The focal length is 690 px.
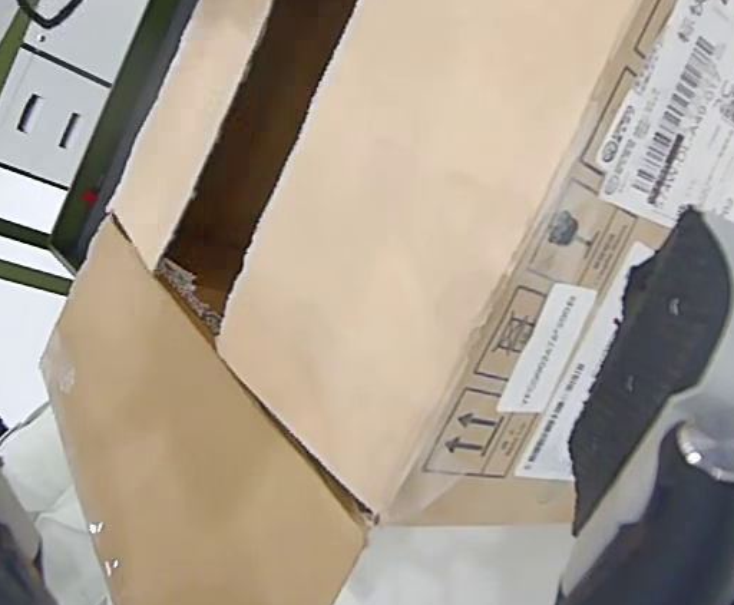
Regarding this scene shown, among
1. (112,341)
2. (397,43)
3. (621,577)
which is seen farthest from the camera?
(112,341)

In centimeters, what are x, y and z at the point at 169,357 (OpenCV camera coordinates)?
(-10.1, 2.8, 34.3)

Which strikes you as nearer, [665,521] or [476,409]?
[665,521]

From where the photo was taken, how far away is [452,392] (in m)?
0.229

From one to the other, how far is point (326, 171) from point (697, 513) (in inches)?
9.09

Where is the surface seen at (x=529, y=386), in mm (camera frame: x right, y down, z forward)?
(57, 31, 258)

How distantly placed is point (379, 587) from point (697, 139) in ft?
1.061

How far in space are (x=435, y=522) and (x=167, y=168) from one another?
0.815 ft

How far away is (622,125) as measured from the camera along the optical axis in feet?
0.752

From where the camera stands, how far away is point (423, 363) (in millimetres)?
234

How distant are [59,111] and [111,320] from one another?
1.687 metres

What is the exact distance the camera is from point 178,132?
1.273ft

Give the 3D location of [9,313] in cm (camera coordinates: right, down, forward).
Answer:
(-146.8, 5.4, 270.4)

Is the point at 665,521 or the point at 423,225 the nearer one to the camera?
the point at 665,521

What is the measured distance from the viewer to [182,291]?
360 millimetres

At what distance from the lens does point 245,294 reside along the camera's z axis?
0.307 metres

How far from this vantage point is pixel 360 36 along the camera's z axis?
28.5 centimetres

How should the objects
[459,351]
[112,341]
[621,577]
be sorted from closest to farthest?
[621,577]
[459,351]
[112,341]

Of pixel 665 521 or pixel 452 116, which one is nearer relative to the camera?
pixel 665 521

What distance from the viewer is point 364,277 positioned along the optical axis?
0.258 m

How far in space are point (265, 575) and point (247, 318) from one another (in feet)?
0.337

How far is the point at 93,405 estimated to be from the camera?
1.254ft

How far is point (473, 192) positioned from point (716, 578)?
17.3 cm
